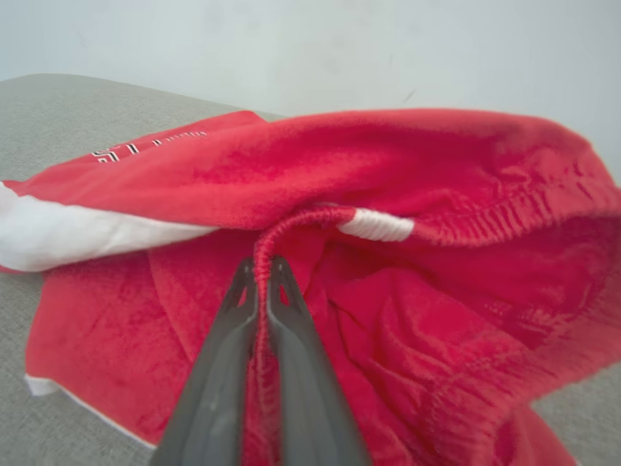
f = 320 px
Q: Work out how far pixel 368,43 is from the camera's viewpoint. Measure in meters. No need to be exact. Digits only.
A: 0.41
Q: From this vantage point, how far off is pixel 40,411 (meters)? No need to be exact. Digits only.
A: 0.10
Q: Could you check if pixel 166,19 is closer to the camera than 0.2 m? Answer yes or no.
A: No.
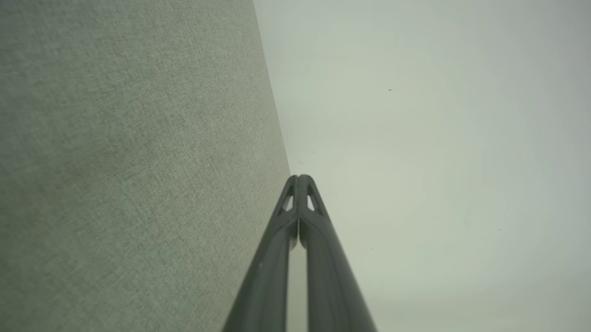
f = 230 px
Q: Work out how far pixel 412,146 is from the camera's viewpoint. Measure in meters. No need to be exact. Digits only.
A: 0.61
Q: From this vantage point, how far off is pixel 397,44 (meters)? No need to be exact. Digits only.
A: 0.51
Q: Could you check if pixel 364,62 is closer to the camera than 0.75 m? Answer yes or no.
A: Yes.
